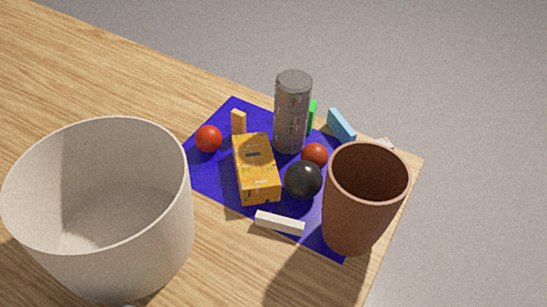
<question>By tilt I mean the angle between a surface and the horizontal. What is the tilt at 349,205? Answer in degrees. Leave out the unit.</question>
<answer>90</answer>
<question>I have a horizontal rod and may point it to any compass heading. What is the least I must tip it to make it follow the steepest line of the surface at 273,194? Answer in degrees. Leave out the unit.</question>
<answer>90</answer>
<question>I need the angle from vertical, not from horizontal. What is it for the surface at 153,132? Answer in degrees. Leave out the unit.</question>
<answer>1</answer>
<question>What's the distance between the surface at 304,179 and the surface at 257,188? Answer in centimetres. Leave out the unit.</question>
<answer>6</answer>
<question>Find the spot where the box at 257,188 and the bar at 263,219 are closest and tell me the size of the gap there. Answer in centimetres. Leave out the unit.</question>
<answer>2</answer>
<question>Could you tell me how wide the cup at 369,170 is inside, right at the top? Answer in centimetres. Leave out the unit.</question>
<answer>9</answer>
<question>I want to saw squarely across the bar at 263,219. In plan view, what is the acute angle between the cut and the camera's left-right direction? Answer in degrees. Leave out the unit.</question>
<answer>77</answer>
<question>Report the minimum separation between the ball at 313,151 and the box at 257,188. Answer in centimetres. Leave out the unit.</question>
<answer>4</answer>
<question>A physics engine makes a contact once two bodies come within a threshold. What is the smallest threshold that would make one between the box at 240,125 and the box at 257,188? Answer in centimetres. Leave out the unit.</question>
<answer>2</answer>
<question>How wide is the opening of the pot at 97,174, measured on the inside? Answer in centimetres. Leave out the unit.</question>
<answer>18</answer>
